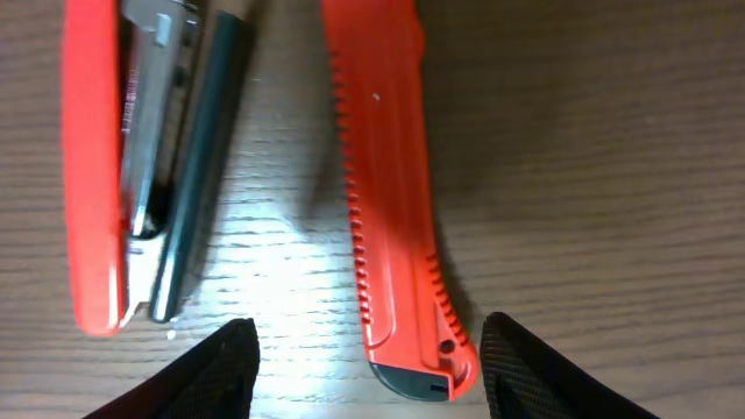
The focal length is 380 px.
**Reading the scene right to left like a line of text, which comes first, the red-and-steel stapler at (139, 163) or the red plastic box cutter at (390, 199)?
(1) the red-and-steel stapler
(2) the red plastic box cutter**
(2) the red plastic box cutter

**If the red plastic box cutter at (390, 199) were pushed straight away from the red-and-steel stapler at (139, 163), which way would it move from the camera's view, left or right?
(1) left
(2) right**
(2) right

